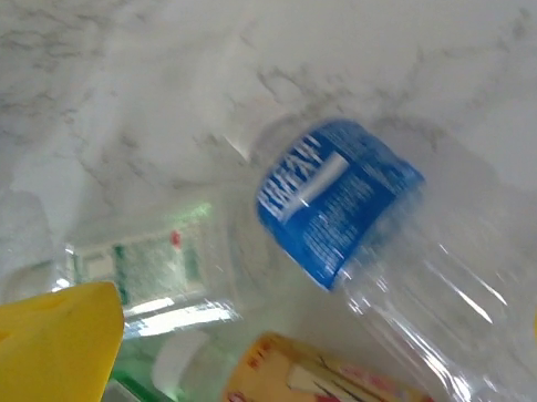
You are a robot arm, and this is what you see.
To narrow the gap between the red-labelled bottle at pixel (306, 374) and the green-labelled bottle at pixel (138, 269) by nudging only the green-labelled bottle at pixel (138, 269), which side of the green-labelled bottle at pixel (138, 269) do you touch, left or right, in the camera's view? Left.
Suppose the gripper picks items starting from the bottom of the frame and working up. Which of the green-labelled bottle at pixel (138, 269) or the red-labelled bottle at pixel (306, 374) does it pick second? The green-labelled bottle.
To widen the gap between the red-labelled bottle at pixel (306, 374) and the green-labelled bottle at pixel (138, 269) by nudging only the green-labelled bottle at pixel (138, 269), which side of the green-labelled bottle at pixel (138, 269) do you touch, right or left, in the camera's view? Right.
